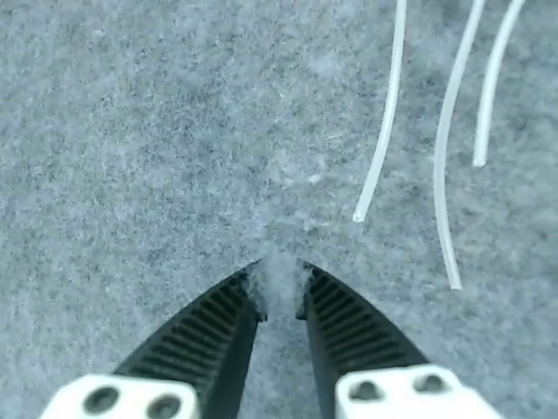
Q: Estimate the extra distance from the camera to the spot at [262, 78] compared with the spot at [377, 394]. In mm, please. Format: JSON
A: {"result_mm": 56}
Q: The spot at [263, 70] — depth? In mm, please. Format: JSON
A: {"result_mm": 131}
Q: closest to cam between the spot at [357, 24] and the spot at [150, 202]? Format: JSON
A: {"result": "spot at [357, 24]"}
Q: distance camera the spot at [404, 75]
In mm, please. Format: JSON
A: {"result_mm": 116}
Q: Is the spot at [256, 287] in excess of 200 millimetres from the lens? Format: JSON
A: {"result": false}
